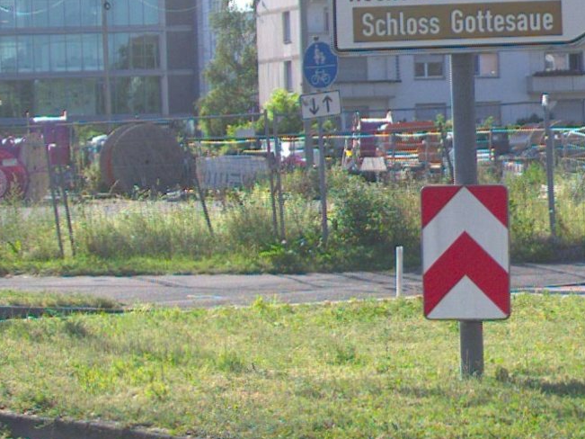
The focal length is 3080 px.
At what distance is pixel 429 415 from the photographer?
48.3 feet

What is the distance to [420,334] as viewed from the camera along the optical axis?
21199 millimetres

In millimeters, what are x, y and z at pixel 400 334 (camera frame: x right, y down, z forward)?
(737, 783, 21123)

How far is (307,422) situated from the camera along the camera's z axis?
1511cm

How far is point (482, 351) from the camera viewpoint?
19.1 meters

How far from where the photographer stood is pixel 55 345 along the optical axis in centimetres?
2067

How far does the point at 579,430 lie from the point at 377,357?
5375mm

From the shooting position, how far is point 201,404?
16552 mm

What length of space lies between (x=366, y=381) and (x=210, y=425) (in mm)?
1480

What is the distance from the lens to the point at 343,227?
38.6 meters

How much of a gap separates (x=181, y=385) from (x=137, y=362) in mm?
1258

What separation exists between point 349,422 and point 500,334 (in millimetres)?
5905

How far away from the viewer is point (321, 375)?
17.0m

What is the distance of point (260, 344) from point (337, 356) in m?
0.78

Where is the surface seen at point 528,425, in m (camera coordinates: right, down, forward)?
(1.07, 0.93, 13.94)

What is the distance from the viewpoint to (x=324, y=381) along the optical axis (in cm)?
1698

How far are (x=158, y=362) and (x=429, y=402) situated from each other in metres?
3.36

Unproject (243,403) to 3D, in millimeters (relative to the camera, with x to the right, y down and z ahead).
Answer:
(-261, 968, 16368)
